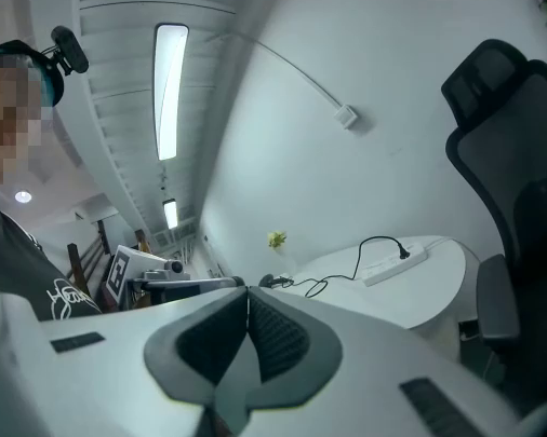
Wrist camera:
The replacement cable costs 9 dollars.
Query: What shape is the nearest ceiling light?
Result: The nearest ceiling light is a long, narrow rectangle.
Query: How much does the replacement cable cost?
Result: The replacement cable costs 9 dollars.
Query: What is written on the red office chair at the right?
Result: The chair is black, not red, and no writing is visible on it.
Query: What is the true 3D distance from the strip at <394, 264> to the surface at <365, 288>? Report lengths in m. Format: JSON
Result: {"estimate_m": 0.12}
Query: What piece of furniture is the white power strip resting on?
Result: The power strip is resting on a white table.
